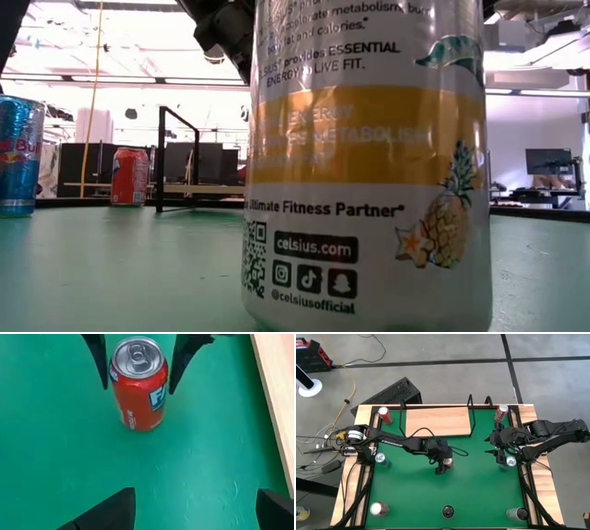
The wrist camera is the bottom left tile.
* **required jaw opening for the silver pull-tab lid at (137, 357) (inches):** 2.0
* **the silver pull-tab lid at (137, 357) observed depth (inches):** 11.4
